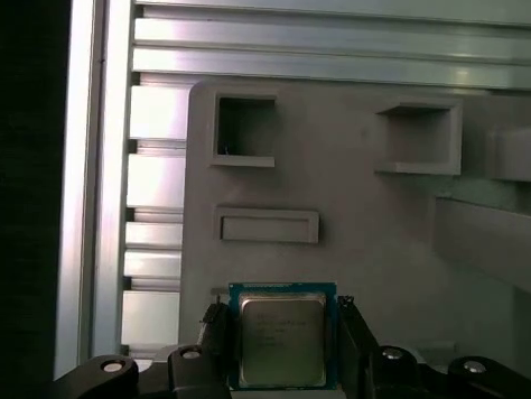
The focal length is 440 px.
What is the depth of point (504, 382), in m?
0.099
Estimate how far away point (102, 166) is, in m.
0.258
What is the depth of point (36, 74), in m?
1.100
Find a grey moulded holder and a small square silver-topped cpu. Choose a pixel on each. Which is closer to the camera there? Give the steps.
Grey moulded holder: at (242, 135), depth ~ 25.5 cm
Small square silver-topped cpu: at (282, 325), depth ~ 14.7 cm
Comparison: 14.7 < 25.5
Answer: small square silver-topped cpu
